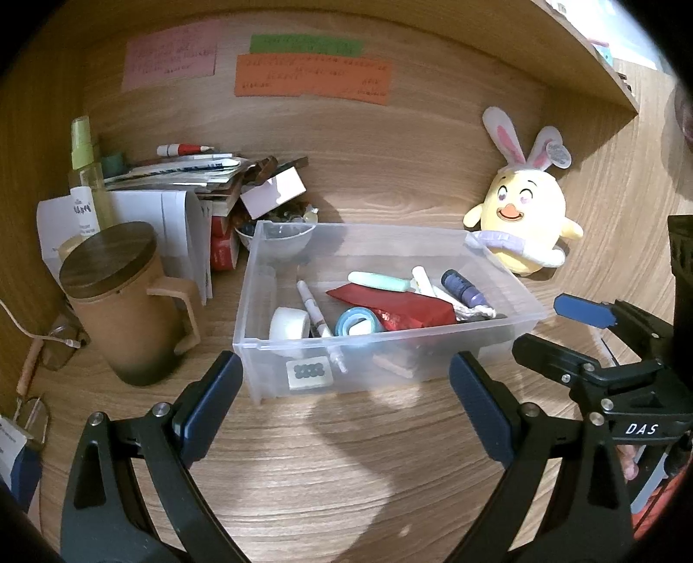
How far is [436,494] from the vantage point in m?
0.134

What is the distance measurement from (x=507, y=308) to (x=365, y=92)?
1.067 feet

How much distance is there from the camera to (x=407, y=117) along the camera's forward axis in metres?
0.330

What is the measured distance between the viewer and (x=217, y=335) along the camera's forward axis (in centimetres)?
23.4

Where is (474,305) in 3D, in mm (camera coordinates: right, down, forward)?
(142, 28, 272)

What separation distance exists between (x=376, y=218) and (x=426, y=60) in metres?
0.272

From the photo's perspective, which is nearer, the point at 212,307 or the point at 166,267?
the point at 166,267

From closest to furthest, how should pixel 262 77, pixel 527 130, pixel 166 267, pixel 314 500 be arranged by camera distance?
pixel 314 500 → pixel 166 267 → pixel 262 77 → pixel 527 130

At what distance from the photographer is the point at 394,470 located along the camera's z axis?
152mm

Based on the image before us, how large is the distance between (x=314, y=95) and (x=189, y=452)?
1.232 ft

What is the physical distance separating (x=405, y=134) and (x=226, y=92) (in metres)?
0.261

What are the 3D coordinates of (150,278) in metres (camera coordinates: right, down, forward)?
(-0.134, -0.001, 0.147)

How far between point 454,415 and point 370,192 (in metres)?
0.324

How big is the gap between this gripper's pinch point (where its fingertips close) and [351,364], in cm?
4.7

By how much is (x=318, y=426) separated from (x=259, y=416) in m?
0.046

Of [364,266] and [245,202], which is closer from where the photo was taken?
[245,202]

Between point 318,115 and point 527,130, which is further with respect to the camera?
point 527,130

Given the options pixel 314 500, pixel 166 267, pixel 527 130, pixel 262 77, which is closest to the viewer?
pixel 314 500

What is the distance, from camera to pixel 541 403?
0.194m

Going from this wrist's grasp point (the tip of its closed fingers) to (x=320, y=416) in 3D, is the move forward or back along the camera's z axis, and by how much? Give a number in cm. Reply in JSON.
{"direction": "forward", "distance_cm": 5.4}

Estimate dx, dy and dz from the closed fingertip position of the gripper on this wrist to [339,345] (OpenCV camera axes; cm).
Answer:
(-0.4, 0.4, 2.4)

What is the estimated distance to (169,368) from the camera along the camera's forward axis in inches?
7.15

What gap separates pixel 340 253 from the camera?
301 mm

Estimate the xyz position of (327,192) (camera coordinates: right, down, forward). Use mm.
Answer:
(-28, -129, 377)

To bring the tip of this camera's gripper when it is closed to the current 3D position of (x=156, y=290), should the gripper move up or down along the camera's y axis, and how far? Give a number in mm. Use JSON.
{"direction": "up", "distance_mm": 28}

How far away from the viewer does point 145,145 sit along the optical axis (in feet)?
0.846

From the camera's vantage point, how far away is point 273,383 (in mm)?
174
